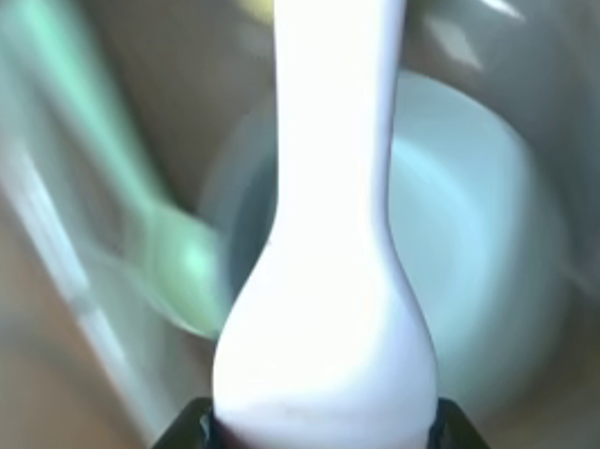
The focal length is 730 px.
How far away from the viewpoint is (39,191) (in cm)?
29.4

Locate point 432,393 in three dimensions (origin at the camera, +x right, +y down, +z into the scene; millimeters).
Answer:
(16, 21, 90)

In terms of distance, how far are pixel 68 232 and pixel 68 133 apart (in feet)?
0.13

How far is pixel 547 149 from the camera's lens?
12.74 inches

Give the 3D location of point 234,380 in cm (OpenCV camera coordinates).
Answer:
(-0.8, 1.9, 9.1)

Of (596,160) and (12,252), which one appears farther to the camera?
(596,160)

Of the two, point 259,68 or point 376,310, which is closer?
point 376,310

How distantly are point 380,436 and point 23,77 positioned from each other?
10.01 inches

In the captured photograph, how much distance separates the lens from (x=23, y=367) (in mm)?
289

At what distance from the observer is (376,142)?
0.08 meters

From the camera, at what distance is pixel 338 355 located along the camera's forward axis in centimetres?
8.8

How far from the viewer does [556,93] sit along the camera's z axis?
1.070 feet

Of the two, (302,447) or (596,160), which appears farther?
(596,160)

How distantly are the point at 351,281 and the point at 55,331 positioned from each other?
0.763ft

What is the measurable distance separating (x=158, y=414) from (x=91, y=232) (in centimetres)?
7.7

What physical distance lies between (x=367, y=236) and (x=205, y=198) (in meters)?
0.22

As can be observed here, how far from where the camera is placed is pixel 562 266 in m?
0.32

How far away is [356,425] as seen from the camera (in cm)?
9.0

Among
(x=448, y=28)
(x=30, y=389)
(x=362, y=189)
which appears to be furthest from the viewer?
(x=448, y=28)

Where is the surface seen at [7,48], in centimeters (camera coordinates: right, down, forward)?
(-11.9, -7.2, 29.6)

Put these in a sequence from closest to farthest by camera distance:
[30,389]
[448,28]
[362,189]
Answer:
[362,189]
[30,389]
[448,28]

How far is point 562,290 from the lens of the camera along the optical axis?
320mm
